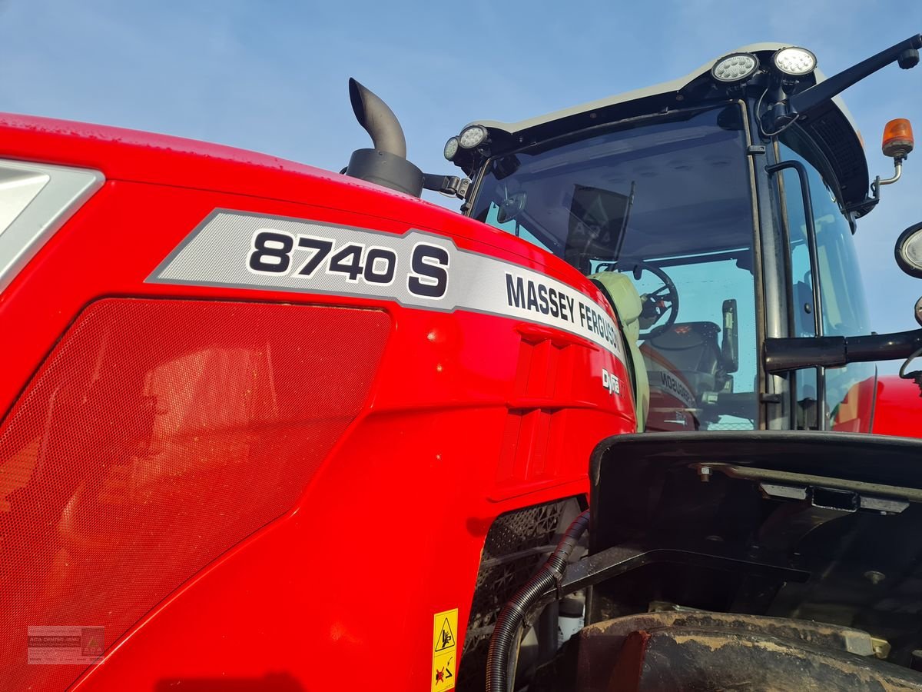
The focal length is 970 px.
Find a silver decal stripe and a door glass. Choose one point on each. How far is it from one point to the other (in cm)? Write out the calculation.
Silver decal stripe: pixel (376, 269), depth ≈ 261.4 cm
Door glass: pixel (830, 291), depth ≈ 435.1 cm
Offset across the image ≈ 188.0 cm
Depth offset = 435.1 − 261.4 = 173.7 cm
Straight-line distance = √(offset across the image² + depth offset²) = √(188.0² + 173.7²) = 256.0 cm
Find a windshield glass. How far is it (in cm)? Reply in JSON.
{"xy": [655, 244], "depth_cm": 435.3}
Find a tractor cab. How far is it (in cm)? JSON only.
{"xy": [702, 231], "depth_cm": 427.8}
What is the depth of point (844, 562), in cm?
282.2
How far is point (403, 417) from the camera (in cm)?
264.8
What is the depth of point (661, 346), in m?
4.18
